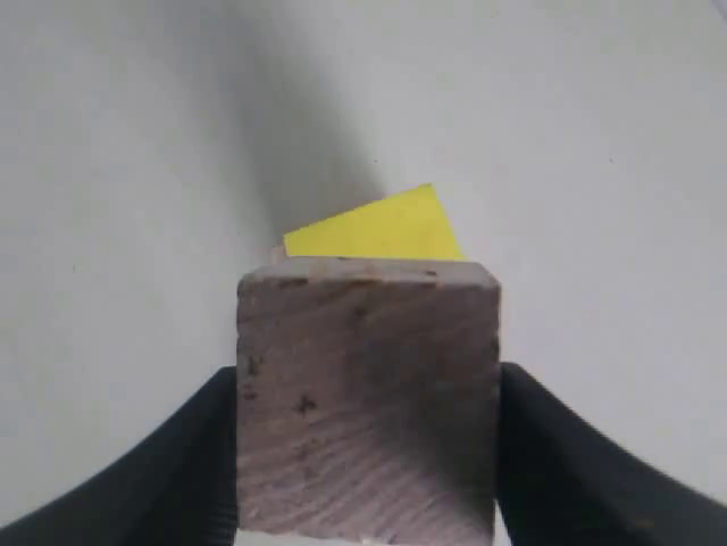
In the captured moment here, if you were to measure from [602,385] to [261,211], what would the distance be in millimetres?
230

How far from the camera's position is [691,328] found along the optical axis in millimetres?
336

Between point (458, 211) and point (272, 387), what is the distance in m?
0.269

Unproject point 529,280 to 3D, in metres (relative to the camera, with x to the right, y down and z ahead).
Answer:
(0.103, 0.018, 0.343)

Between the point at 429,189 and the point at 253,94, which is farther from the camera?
the point at 253,94

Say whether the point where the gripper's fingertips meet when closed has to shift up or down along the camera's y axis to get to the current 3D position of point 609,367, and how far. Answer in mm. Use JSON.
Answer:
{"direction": "down", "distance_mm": 35}

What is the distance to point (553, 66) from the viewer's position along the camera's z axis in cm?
37.2

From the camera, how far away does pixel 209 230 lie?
352 mm

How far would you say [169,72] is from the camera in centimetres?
37.2

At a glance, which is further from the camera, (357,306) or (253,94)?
(253,94)

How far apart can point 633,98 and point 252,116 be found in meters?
0.248

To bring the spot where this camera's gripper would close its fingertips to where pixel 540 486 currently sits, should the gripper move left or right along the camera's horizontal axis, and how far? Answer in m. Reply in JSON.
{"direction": "right", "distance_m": 0.026}

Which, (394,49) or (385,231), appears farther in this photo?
(394,49)

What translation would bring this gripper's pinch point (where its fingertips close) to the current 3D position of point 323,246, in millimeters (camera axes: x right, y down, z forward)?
(-16, -35, 90)

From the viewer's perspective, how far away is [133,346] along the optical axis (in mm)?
339

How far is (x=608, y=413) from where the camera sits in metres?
0.326

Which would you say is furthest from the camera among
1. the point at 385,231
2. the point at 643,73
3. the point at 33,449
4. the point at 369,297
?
the point at 643,73

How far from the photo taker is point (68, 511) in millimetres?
69

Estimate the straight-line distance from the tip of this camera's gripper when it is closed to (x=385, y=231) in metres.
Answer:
0.100

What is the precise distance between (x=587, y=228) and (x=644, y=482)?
29.9 cm

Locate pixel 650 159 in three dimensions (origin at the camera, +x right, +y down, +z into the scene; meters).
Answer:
(0.183, -0.058, 0.358)

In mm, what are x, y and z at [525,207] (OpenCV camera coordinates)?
(103, -27, 353)

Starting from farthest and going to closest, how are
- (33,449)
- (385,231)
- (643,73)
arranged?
1. (643,73)
2. (33,449)
3. (385,231)

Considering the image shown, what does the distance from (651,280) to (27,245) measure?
0.384m

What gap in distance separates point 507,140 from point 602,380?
0.157 m

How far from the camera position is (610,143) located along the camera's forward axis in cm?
36.1

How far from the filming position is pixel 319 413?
0.323ft
